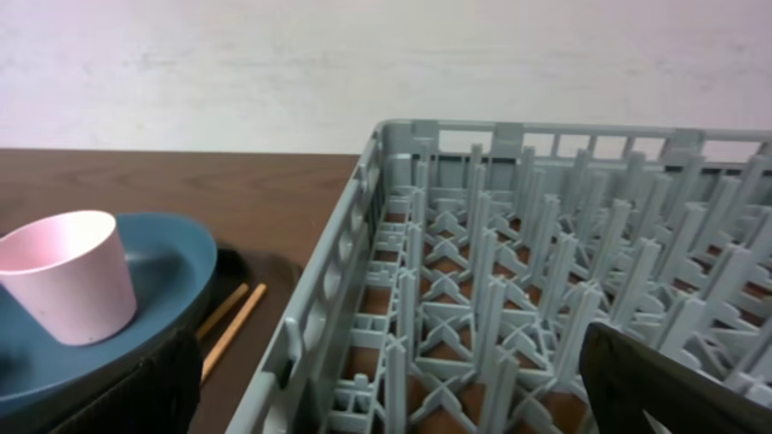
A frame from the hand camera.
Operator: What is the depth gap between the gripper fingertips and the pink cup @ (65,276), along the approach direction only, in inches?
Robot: ~6 inches
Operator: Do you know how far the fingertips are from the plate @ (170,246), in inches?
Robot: ~14 inches
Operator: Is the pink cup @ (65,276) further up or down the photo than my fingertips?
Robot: Up
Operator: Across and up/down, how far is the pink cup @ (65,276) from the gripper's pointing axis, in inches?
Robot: Left 8 inches, down 3 inches
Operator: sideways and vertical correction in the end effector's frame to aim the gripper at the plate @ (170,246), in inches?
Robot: Left 8 inches, down 5 inches
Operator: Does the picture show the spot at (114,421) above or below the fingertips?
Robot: Below
